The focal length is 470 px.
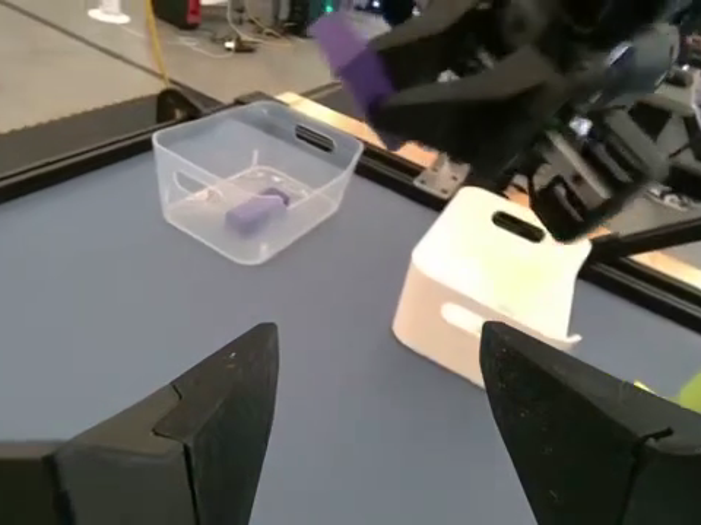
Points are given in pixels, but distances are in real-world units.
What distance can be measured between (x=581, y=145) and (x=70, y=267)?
1.230ft

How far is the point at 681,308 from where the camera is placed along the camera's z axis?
1.789 feet

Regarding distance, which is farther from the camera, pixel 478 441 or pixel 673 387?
pixel 673 387

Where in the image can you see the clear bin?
(250, 190)

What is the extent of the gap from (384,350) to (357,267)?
107mm

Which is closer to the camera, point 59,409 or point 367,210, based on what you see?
point 59,409

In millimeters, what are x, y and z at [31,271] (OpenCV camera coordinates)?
(-254, 7, 364)

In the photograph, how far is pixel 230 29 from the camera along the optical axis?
382.5 centimetres

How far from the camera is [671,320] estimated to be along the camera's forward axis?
1.796 ft

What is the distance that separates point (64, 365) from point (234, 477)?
0.291 m

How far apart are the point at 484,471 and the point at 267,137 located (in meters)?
0.430

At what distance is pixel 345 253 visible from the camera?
48.9 cm

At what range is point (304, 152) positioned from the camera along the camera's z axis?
560 mm

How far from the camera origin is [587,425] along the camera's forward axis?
68mm

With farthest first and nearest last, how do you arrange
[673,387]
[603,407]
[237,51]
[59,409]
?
[237,51] → [673,387] → [59,409] → [603,407]

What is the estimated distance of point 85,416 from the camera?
0.932 feet

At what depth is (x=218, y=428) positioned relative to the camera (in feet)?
0.223

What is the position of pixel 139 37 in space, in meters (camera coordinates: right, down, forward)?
(-1.513, -1.617, 3.326)
